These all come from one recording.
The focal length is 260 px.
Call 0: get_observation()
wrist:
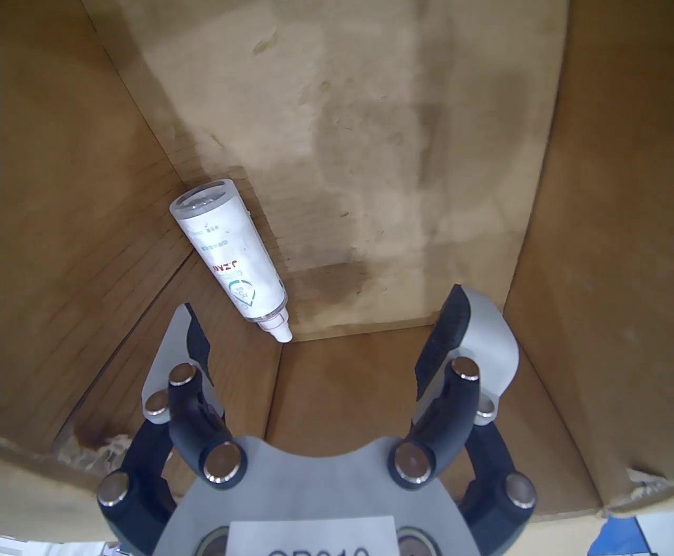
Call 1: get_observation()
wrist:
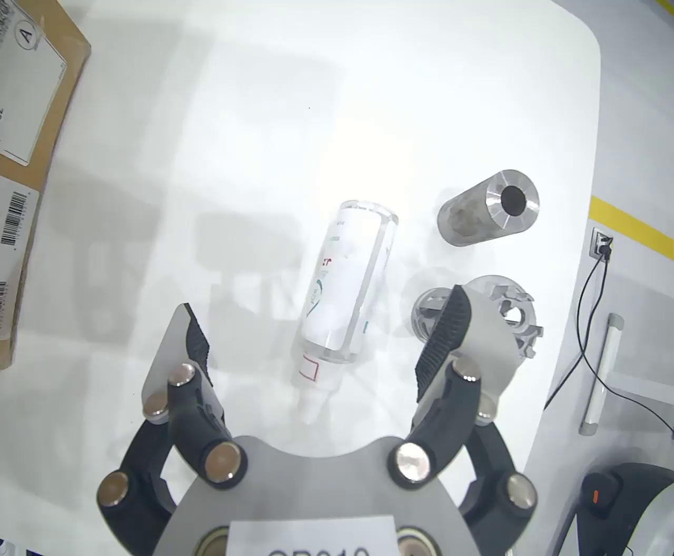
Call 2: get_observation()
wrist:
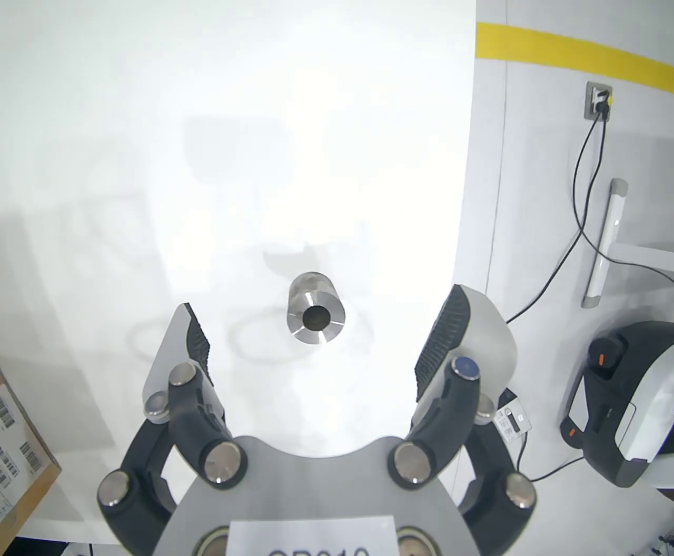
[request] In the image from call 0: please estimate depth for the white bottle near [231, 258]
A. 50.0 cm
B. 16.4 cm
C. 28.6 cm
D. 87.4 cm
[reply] B
